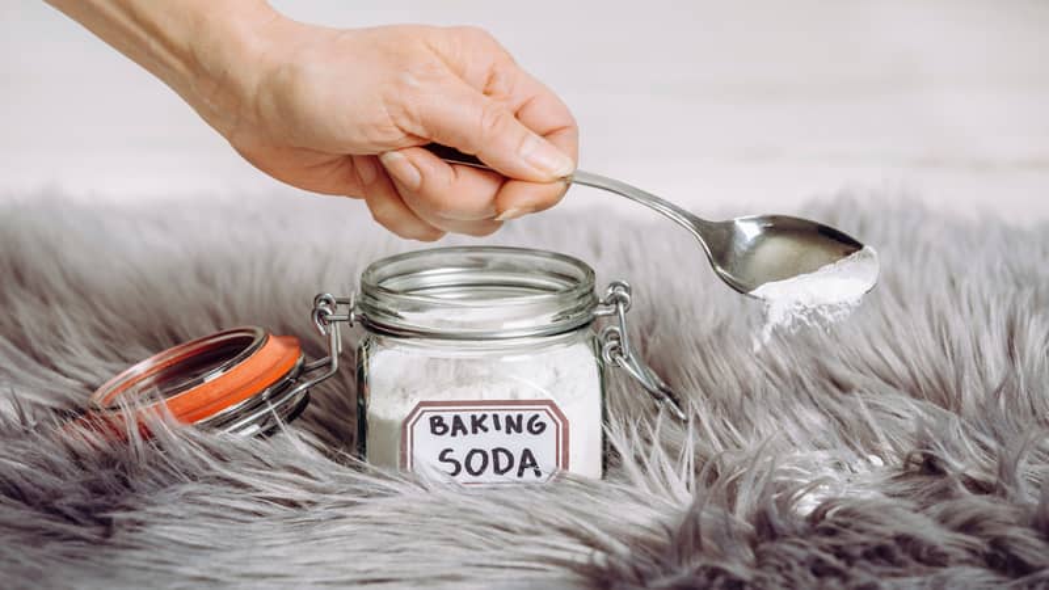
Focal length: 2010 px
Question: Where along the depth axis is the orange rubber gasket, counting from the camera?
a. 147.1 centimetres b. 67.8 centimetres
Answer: b. 67.8 centimetres

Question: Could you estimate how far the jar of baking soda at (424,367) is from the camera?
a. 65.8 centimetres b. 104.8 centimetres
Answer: a. 65.8 centimetres

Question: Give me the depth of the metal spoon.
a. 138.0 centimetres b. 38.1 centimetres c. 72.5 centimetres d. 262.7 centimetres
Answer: c. 72.5 centimetres

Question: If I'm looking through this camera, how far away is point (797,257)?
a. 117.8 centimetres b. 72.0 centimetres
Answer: b. 72.0 centimetres

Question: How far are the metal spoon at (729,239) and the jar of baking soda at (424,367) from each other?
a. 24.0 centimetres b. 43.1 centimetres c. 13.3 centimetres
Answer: c. 13.3 centimetres

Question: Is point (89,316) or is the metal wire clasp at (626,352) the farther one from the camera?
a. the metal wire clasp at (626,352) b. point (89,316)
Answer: b. point (89,316)

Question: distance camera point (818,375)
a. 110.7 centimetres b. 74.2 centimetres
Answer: b. 74.2 centimetres

